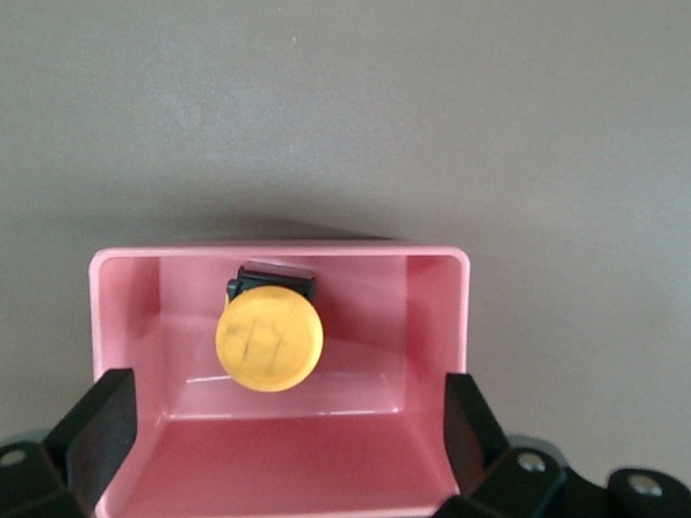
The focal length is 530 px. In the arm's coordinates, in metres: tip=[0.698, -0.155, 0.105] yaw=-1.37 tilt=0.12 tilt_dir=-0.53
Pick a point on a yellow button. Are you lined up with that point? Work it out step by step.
Yellow button: at (269, 328)
Going straight down, the gripper lands at: (292, 359)
Gap right in the picture ≈ -0.008 m
Gap up in the picture ≈ 0.012 m
Picture right, in the arm's axes = (cos(yaw), sin(yaw)) = (cos(-1.37), sin(-1.37)) = (0.199, -0.980)
Picture up, in the arm's axes = (-sin(yaw), cos(yaw)) = (0.980, 0.199)
Move = gap right * picture right + gap up * picture up = -0.008 * (0.199, -0.980) + 0.012 * (0.980, 0.199) = (0.010, 0.010) m
Goal = tip + move = (0.698, -0.155) + (0.010, 0.010) = (0.708, -0.145) m
Length of the move = sqrt(0.010^2 + 0.010^2) = 0.014 m
Lined up (within 0.02 m)? 0.014 < 0.02, so yes
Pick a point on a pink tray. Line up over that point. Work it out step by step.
Pink tray: at (345, 443)
Going straight down, the gripper lands at: (292, 359)
Gap right in the picture ≈ 0.026 m
Gap up in the picture ≈ -0.063 m
Picture right, in the arm's axes = (cos(yaw), sin(yaw)) = (cos(-1.37), sin(-1.37)) = (0.199, -0.980)
Picture up, in the arm's axes = (-sin(yaw), cos(yaw)) = (0.980, 0.199)
Move = gap right * picture right + gap up * picture up = 0.026 * (0.199, -0.980) + (-0.063) * (0.980, 0.199) = (-0.057, -0.038) m
Goal = tip + move = (0.698, -0.155) + (-0.057, -0.038) = (0.641, -0.193) m
Length of the move = sqrt((-0.057)^2 + (-0.038)^2) = 0.069 m
Already lined up (within 0.02 m)? 0.069 >= 0.02, so no
